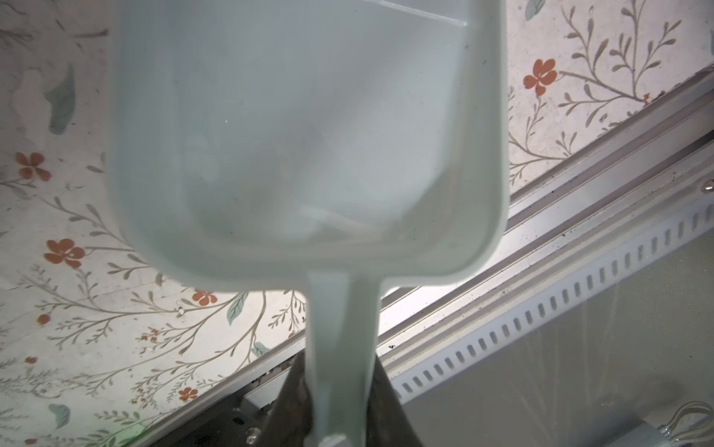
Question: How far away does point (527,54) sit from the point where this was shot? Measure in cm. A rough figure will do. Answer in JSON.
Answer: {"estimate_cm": 14}

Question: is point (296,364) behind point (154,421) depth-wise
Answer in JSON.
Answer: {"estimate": false}

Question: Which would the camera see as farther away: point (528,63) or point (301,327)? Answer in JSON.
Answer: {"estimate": "point (301,327)"}

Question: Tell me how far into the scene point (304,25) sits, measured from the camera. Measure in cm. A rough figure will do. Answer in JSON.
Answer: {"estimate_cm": 10}

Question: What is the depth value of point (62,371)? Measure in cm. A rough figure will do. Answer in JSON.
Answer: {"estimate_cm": 18}

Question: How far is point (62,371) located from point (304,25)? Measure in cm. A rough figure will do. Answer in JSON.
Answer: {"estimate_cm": 26}

